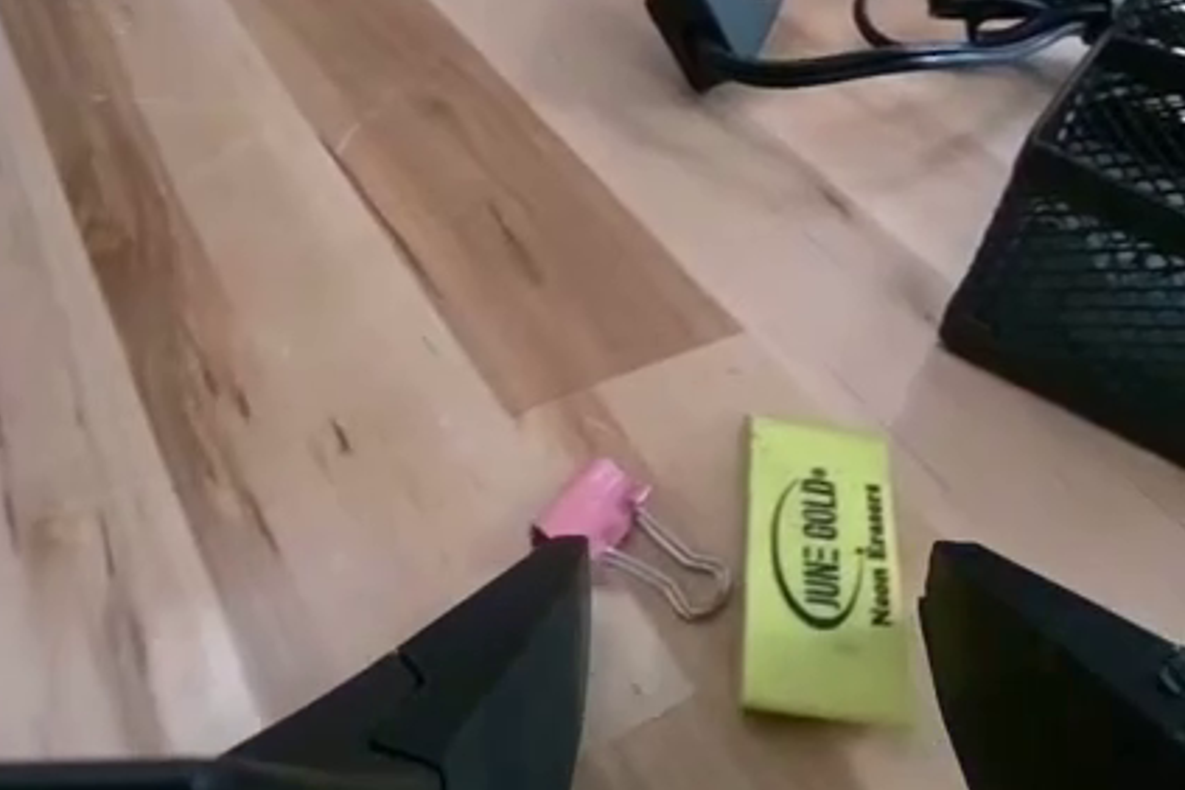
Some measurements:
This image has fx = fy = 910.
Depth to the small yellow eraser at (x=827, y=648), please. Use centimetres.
about 10.8 cm

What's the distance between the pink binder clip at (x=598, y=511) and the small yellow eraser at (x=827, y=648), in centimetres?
about 3.5 cm

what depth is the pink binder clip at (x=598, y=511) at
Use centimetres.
about 12.3 cm

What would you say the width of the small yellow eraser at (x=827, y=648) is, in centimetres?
about 2.0 cm

